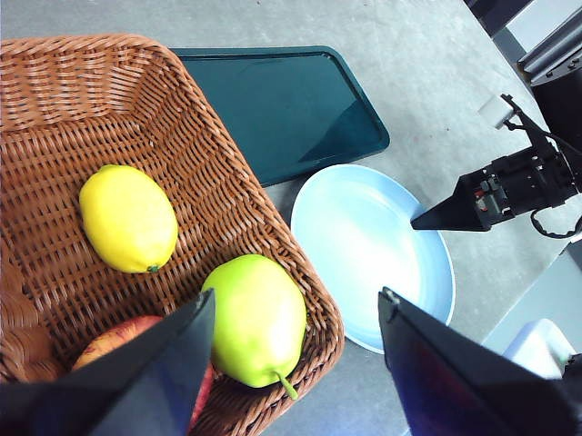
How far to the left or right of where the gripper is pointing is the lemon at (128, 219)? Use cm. Left 10.5 centimetres
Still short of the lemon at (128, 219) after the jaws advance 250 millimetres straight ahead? No
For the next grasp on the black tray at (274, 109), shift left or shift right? Left
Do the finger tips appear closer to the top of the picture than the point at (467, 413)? Yes
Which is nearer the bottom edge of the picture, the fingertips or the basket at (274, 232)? The fingertips
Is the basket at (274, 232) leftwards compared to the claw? Yes
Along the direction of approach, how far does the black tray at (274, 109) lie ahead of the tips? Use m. About 0.345 metres
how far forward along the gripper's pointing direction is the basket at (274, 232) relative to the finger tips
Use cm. About 17.5 centimetres
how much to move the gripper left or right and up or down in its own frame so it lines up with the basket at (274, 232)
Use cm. Left 1.8 centimetres / down 4.8 centimetres
